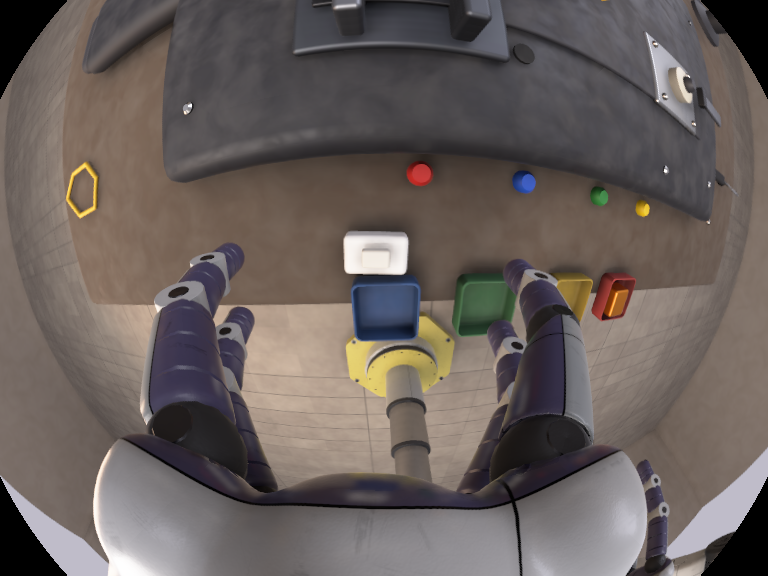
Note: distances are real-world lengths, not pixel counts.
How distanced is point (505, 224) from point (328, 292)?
0.788ft

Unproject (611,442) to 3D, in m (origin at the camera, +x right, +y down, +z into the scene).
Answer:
(3.709, 2.519, 2.476)

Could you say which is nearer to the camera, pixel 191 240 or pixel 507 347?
pixel 507 347

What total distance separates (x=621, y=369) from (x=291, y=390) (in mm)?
2831

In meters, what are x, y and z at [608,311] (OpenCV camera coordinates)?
(0.372, 0.039, 0.312)

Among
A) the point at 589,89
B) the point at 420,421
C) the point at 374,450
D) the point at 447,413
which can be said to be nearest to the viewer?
the point at 589,89

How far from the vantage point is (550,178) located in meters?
0.26

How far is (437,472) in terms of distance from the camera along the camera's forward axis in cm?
206.2

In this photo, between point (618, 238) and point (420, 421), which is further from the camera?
point (420, 421)

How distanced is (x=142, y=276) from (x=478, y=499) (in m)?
0.51

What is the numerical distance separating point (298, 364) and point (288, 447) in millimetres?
1067

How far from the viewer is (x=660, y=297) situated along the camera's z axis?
1.29 meters

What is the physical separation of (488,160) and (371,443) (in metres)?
2.03

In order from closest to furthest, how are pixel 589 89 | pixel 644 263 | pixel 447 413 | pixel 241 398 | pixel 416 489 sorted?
pixel 416 489 < pixel 241 398 < pixel 589 89 < pixel 644 263 < pixel 447 413

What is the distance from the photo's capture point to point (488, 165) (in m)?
0.26

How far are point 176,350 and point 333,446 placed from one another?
7.055 feet

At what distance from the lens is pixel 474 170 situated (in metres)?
0.26

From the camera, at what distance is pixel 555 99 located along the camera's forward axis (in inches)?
6.77

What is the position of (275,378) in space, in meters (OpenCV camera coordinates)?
(-0.671, 0.560, 1.432)

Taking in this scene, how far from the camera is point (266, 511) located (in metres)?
0.03

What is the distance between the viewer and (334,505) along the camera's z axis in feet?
0.09

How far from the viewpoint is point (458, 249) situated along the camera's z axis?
0.997ft

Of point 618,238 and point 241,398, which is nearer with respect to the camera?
point 241,398
